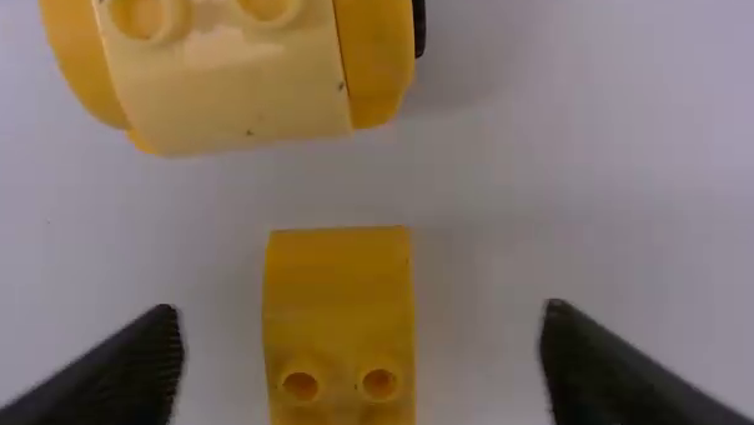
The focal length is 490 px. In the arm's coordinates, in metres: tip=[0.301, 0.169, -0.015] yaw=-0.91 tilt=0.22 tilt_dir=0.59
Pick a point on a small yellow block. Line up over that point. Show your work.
Small yellow block: at (338, 275)
Spot straight below the gripper: (359, 329)
Offset right in the picture ≈ -0.004 m
Offset up in the picture ≈ 0.008 m
Picture right, in the arm's axes = (cos(yaw), sin(yaw)) = (cos(-0.91), sin(-0.91)) = (0.614, -0.790)
Picture up, in the arm's axes = (-sin(yaw), cos(yaw)) = (0.790, 0.614)
Move = offset right × picture right + offset up × picture up = -0.004 × (0.614, -0.790) + 0.008 × (0.790, 0.614) = (0.004, 0.008) m
Target = tip + move = (0.301, 0.169) + (0.004, 0.008) = (0.305, 0.177) m
Length of the move = √(0.004² + 0.008²) = 0.009 m
Already lined up (within 0.02 m)? 0.009 < 0.02, so yes
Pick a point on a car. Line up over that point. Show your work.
Car: at (229, 81)
Spot straight below the gripper: (359, 329)
Offset right in the picture ≈ -0.017 m
Offset up in the picture ≈ 0.050 m
Picture right, in the arm's axes = (cos(yaw), sin(yaw)) = (cos(-0.91), sin(-0.91)) = (0.614, -0.790)
Picture up, in the arm's axes = (-sin(yaw), cos(yaw)) = (0.790, 0.614)
Move = offset right × picture right + offset up × picture up = -0.017 × (0.614, -0.790) + 0.050 × (0.790, 0.614) = (0.029, 0.044) m
Target = tip + move = (0.301, 0.169) + (0.029, 0.044) = (0.330, 0.213) m
Length of the move = √(0.029² + 0.044²) = 0.053 m
Already lined up (within 0.02 m)? 0.053 ≥ 0.02, so no
